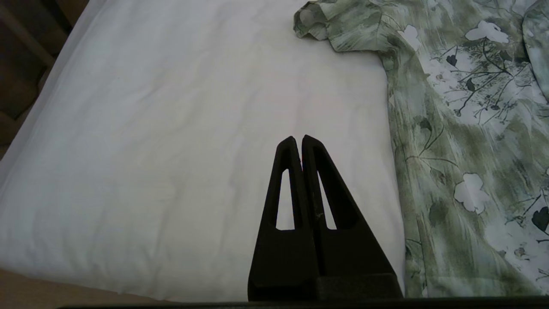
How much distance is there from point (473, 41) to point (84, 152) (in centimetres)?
53.4

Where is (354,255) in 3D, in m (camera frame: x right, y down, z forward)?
(0.022, 0.026, 0.074)

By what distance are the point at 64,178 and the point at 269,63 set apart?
28.9cm

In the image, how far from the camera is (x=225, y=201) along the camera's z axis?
11.77 inches

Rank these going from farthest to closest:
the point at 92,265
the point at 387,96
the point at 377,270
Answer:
the point at 387,96, the point at 92,265, the point at 377,270

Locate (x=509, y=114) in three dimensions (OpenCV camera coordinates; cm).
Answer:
(28.4, -5.3, 33.0)

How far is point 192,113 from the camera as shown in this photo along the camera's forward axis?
348mm

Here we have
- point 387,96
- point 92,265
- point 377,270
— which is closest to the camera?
point 377,270

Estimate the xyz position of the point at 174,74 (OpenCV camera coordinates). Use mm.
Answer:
(-138, -114, 377)

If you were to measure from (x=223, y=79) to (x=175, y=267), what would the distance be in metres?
0.239

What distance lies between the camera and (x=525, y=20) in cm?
40.0

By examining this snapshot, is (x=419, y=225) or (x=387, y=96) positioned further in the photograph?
(x=387, y=96)

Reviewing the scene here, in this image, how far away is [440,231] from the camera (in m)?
0.277

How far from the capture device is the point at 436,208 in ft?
0.933

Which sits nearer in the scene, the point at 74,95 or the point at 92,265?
the point at 92,265

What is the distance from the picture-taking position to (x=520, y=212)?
0.281 meters

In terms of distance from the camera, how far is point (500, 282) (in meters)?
0.256

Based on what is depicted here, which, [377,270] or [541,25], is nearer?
[377,270]

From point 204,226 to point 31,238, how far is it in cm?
17.8

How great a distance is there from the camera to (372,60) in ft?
1.257

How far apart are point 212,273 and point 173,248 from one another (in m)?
0.048

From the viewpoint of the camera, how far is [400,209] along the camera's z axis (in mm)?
288

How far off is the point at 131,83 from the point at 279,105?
0.666 ft
